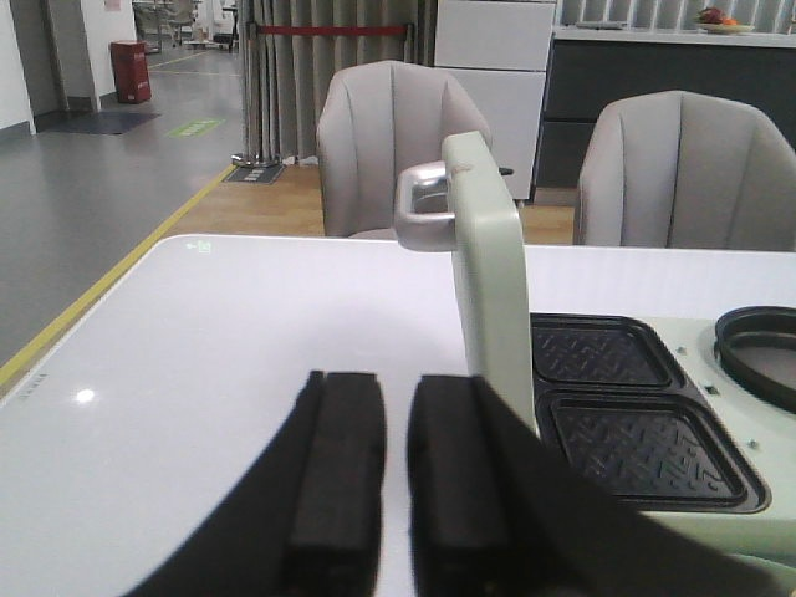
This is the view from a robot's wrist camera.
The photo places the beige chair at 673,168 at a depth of 1.357 m.
